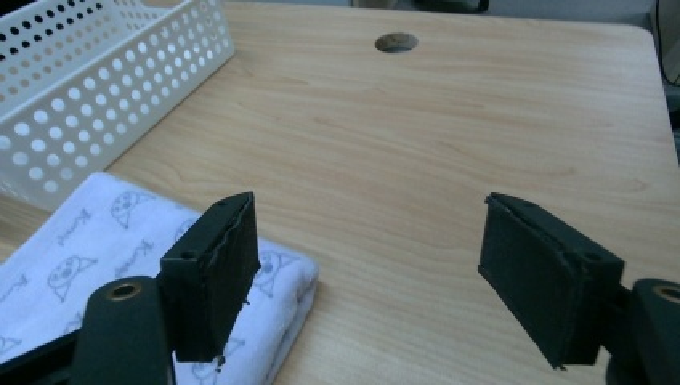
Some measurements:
What's the camera depth reading for the spot at (71,212) in centimeters? Return JSON. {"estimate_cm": 23.8}
Does the white perforated basket at (71,89) or the folded pale lilac cloth at (103,259) sit farther from the camera? Return JSON. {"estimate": "white perforated basket"}
Who's closer to the camera, the spot at (283,39) or the spot at (23,339)? Return JSON. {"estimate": "spot at (23,339)"}
please estimate depth for the spot at (523,336)
I need it in centimeters. Return JSON. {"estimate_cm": 18.2}
depth of the spot at (321,111) relative to the spot at (135,198), how much more
I need it in centimeters. Return JSON. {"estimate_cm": 9.4}
What distance is the spot at (372,207) from the camera at in centimeters? Return JSON. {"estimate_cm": 24.9}
